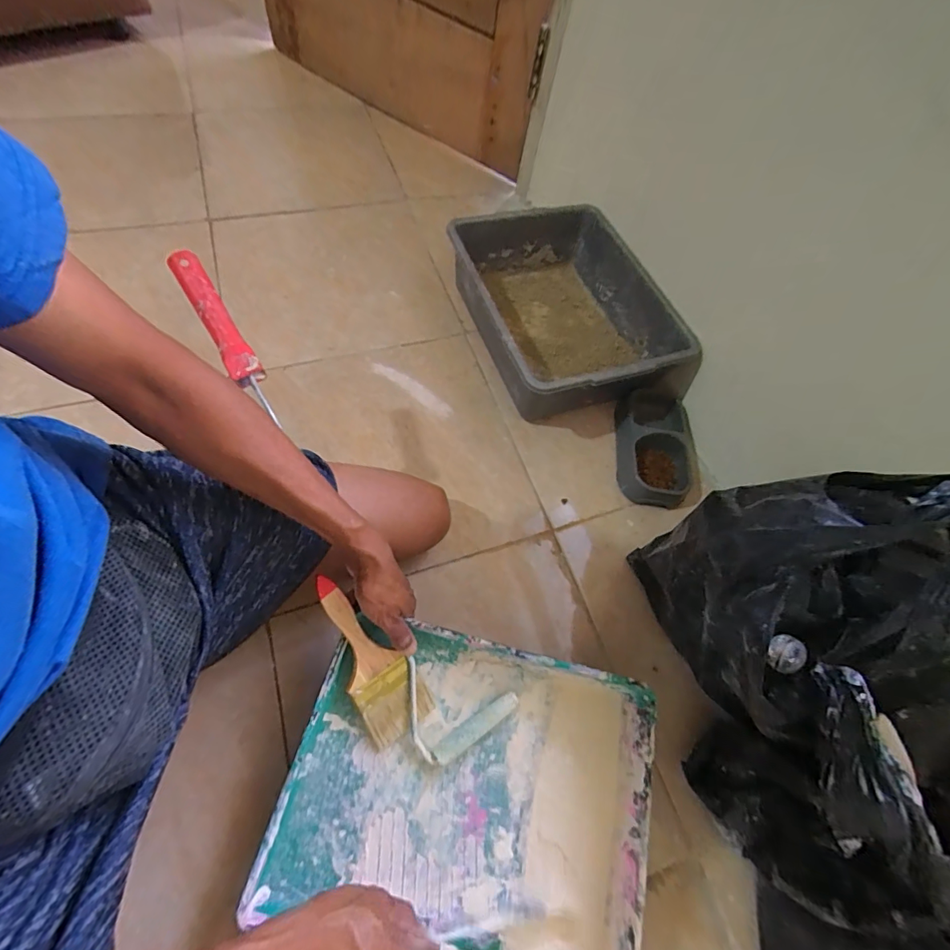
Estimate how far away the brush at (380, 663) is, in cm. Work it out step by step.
Opposite edges: (321, 575), (401, 737)
True span across the line of sight ≈ 18.3 cm
Span in pixels = √((401 - 321)² + (737 - 575)²) = 181 px
Focal length ≈ 440 px
Distance = focal length × true span / span in pixels = 440 × 18.3 / 181 = 44.5 cm
